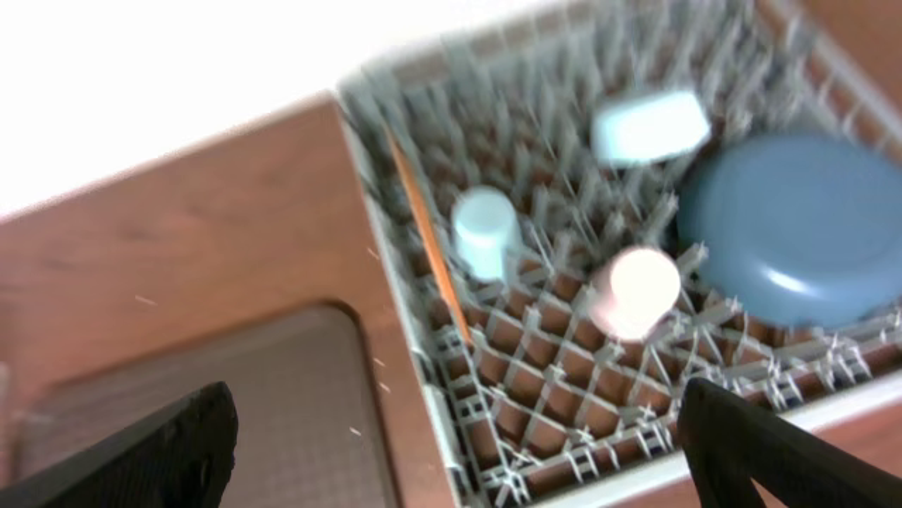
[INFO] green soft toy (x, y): Not visible.
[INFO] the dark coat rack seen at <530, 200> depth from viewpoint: No dark coat rack in this image.
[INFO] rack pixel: <422, 366>
